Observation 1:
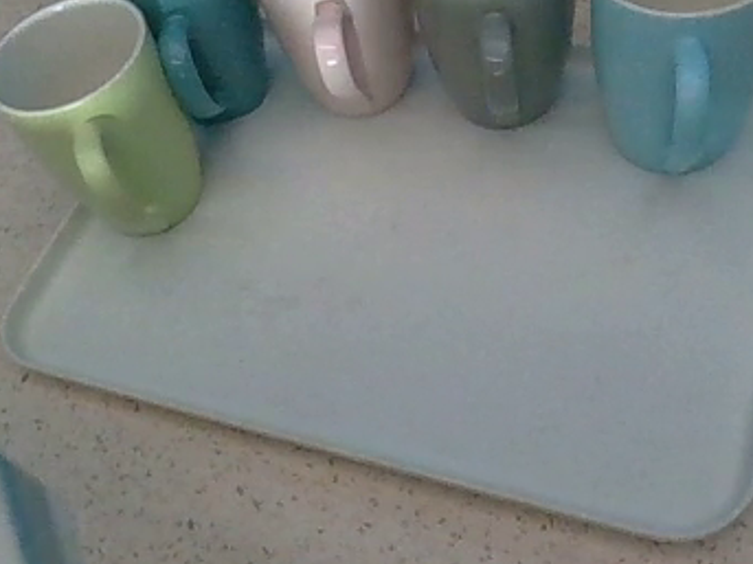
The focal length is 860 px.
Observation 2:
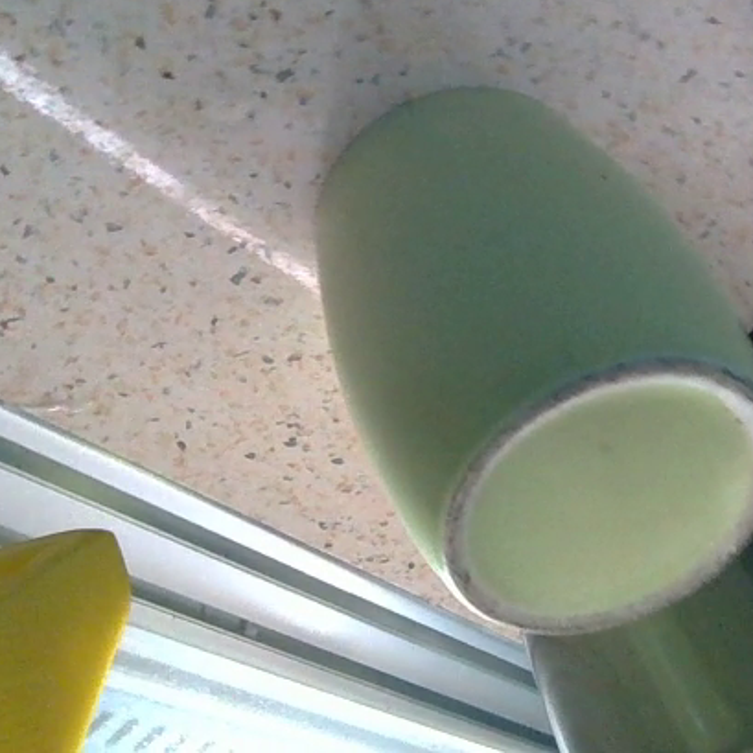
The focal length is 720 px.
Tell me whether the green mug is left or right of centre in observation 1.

left

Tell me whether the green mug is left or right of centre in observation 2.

right

